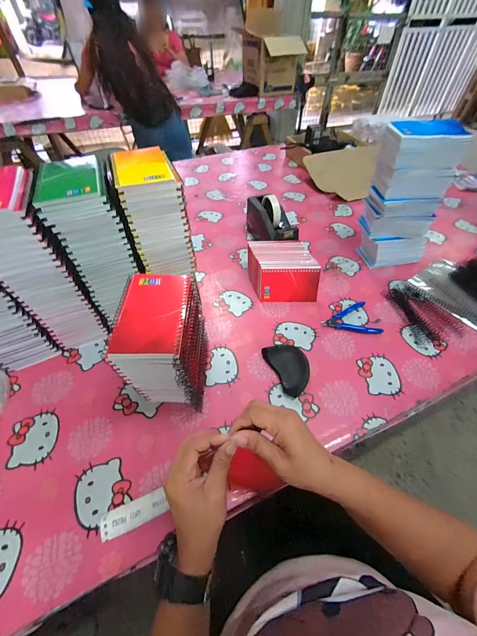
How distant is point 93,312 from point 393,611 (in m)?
0.55

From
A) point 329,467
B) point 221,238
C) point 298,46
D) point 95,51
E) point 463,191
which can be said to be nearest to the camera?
point 329,467

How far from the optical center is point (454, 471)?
120.0 centimetres

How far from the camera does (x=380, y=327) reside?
1.858 ft

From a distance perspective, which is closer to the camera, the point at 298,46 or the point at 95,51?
the point at 95,51

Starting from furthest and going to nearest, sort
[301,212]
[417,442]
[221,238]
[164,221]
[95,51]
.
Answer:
1. [95,51]
2. [417,442]
3. [301,212]
4. [221,238]
5. [164,221]

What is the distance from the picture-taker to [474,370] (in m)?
0.51

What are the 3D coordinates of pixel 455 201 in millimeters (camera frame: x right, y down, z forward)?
(737, -394, 888)

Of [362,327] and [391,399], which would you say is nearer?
[391,399]

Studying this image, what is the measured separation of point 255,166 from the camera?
1092 millimetres

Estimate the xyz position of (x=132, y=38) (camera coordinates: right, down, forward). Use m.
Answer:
(-0.573, -1.512, 1.415)

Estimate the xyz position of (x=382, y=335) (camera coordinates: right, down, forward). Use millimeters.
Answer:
(303, 37, 552)

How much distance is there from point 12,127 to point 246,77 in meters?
1.52

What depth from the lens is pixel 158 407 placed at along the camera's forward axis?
45.8 centimetres

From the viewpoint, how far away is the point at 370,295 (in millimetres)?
626

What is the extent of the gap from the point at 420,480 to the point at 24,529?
140.8 centimetres

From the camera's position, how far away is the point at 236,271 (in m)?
0.67

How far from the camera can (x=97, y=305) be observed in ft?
1.56

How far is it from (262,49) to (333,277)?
1.88 metres

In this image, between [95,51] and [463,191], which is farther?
[95,51]

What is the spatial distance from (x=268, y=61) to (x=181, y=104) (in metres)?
0.63

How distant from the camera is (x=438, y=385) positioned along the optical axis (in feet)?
1.59

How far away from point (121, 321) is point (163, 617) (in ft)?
0.97
